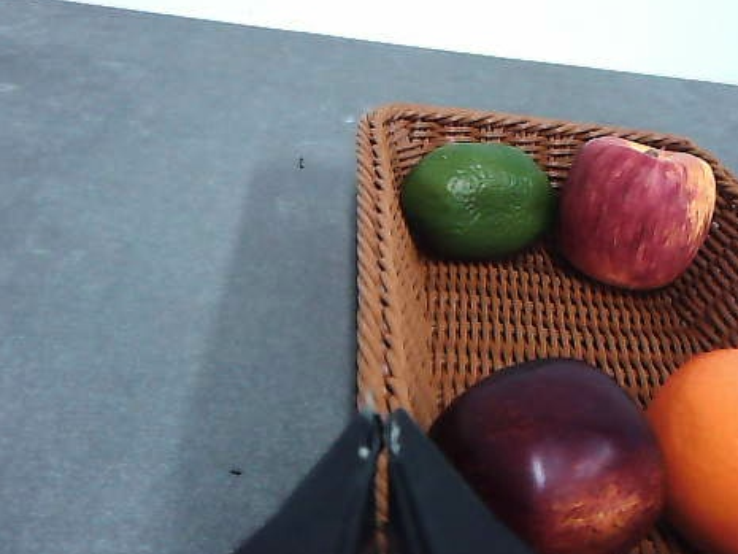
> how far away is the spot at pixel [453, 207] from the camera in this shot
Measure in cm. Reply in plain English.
I'd estimate 33.6 cm.
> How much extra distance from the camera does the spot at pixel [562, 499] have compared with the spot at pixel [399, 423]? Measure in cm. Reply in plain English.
6.9 cm more distance.
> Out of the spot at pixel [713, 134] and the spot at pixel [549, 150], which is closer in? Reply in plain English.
That would be the spot at pixel [549, 150].
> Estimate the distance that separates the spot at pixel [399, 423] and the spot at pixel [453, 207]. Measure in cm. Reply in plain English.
It's about 22.6 cm.
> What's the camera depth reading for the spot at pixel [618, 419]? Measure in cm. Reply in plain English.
Estimated at 20.2 cm.
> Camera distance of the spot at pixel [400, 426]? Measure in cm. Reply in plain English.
Roughly 11.9 cm.
